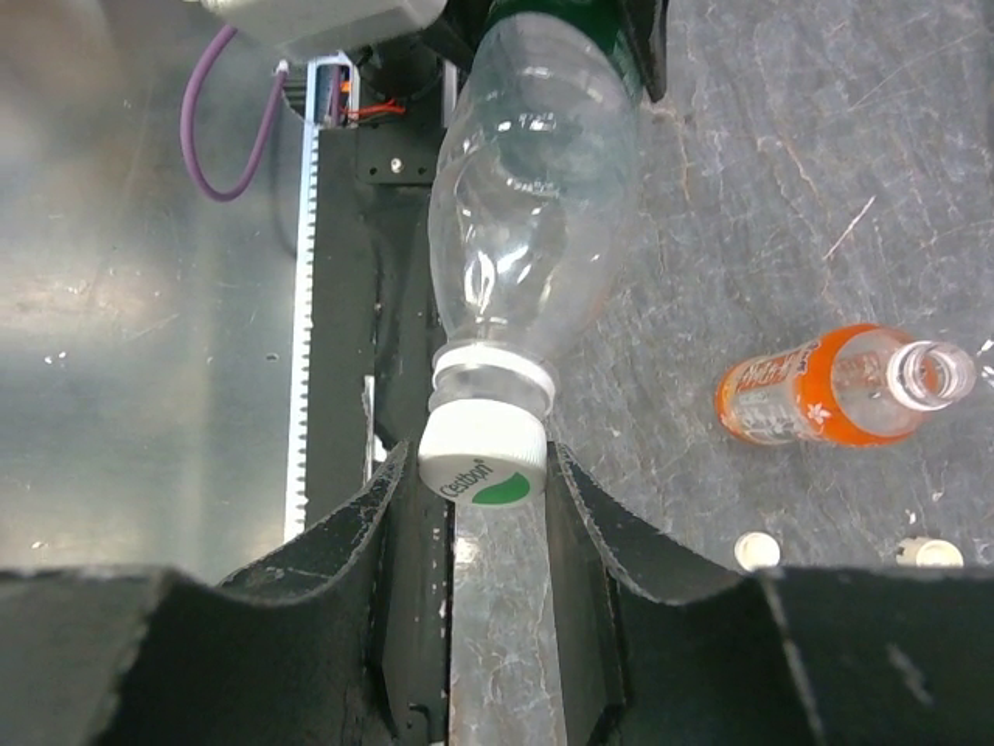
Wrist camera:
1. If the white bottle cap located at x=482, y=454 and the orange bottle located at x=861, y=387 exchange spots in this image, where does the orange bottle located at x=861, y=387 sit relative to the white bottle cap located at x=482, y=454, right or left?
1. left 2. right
1. left
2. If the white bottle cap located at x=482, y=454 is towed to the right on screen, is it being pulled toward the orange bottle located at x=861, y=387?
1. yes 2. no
1. yes
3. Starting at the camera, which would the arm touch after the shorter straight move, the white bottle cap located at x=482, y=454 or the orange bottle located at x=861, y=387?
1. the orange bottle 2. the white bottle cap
2. the white bottle cap
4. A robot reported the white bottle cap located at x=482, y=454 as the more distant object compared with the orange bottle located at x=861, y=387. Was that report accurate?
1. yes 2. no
2. no
